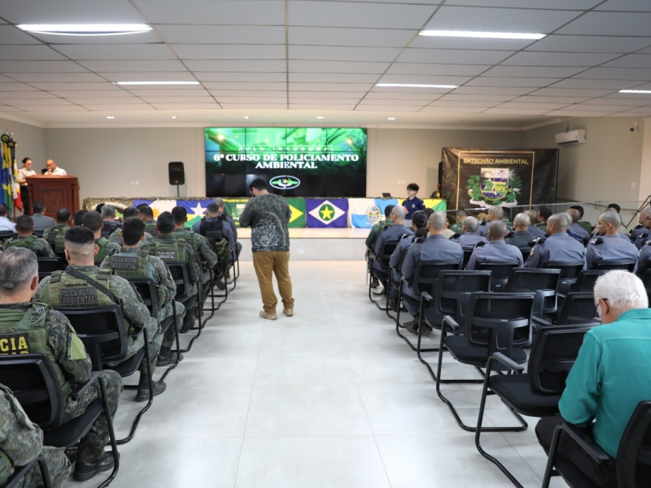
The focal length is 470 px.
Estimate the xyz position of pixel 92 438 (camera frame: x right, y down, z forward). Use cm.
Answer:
(-120, 100, 241)

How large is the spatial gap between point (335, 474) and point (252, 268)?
5981 mm

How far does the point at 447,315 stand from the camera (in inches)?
151

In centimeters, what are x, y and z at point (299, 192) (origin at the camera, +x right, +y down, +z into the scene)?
(-81, -163, 1487)

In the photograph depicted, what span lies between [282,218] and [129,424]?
2.83 meters

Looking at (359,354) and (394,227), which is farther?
(394,227)

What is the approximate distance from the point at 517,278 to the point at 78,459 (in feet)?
10.4

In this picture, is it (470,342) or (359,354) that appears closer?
(470,342)

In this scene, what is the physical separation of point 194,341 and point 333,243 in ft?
16.3

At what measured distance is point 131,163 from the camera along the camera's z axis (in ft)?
48.5

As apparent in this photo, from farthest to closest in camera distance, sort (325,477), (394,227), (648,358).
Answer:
(394,227)
(325,477)
(648,358)

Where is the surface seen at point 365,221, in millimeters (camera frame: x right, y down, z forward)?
(948, -535, 11303)

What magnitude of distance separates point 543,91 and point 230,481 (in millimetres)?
6361

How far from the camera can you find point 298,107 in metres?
8.51

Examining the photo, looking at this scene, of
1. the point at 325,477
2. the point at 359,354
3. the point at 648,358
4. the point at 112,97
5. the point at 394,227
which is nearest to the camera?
the point at 648,358

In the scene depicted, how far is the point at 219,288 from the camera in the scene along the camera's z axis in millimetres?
6440

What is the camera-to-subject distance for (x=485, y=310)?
306 cm

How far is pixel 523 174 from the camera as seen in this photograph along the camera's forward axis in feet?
40.1

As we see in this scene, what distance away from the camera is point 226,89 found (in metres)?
6.45

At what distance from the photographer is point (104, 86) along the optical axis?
625 centimetres

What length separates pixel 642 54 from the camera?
14.8ft

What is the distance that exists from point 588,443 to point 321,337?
3177 mm

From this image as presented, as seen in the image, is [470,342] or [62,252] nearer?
[470,342]
